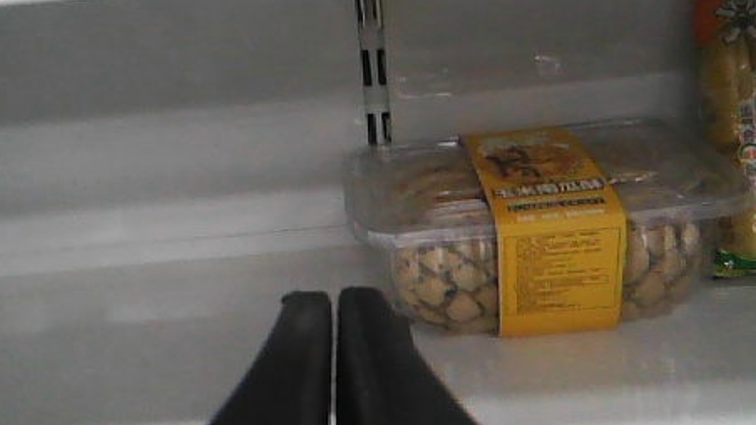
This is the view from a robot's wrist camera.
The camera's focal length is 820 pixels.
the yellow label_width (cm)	7
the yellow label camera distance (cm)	47
